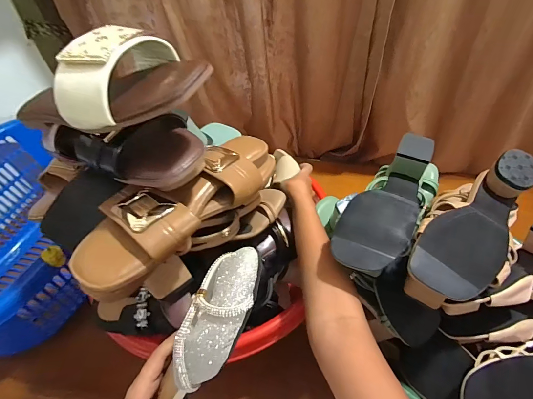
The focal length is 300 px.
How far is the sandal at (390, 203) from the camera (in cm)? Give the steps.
Opposite edges: (408, 133), (363, 274)
Real size ≈ 20.4 cm
Size in pixels = √((408 - 363)² + (274 - 133)²) = 148 px
Distance from the camera = focal length · real size / size in pixels = 300 · 20.4 / 148 = 41.4 cm
